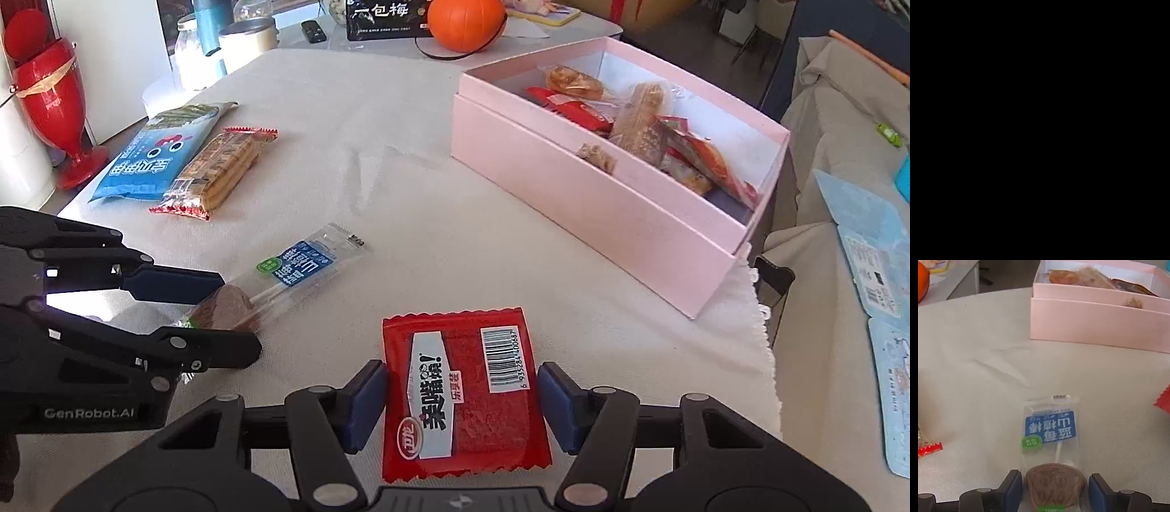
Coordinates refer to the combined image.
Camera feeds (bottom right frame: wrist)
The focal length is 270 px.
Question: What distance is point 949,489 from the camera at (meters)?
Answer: 0.151 m

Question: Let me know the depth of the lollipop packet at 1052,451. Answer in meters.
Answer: 0.173 m

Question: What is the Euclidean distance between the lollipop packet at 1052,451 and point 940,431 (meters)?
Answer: 0.084 m

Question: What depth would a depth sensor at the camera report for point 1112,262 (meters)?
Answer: 0.406 m

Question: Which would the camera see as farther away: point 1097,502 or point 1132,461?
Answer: point 1132,461

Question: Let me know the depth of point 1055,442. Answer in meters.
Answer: 0.179 m

